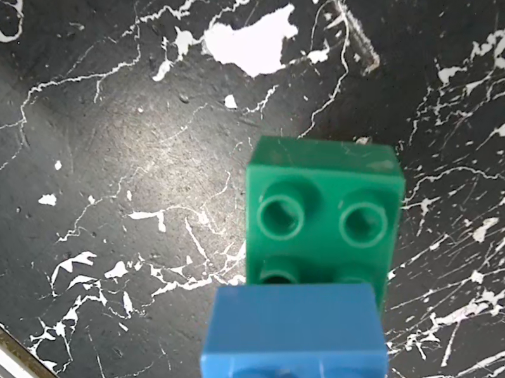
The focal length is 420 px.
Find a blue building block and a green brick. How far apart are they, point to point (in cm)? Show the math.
Blue building block: pixel (293, 350), depth: about 7.1 cm
Green brick: pixel (322, 189), depth: about 8.5 cm
Difference across the image: about 2.7 cm
Depth difference = 8.5 - 7.1 = 1.4 cm
Distance = sqrt(difference across the image^2 + depth difference^2) = sqrt(2.7^2 + 1.4^2) = 3.0 cm
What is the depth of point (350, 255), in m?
0.091
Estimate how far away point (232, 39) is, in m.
0.185
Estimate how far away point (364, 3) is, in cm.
17.7
